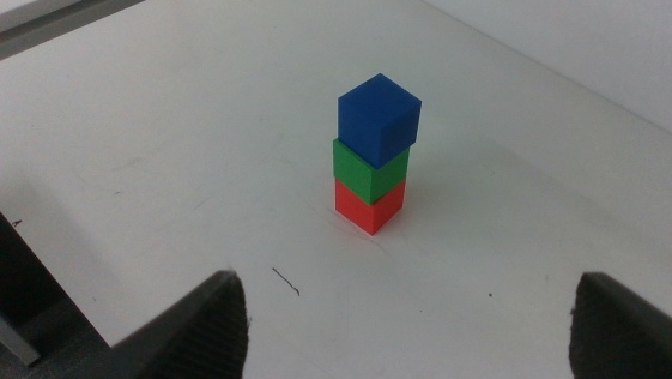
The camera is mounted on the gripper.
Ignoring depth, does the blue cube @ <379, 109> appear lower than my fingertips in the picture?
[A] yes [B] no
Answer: B
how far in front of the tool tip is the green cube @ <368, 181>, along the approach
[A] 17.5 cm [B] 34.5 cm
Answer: B
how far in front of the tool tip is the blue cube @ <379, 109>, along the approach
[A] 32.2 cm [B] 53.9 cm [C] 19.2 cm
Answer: A
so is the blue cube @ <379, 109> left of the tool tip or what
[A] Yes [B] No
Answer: A
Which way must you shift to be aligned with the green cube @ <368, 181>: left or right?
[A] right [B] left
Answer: B
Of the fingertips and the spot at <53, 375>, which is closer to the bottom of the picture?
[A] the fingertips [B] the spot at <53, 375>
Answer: B
